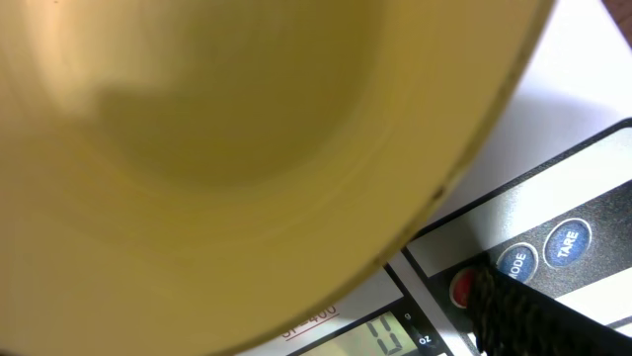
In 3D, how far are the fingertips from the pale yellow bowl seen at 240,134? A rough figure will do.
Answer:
About 5cm.
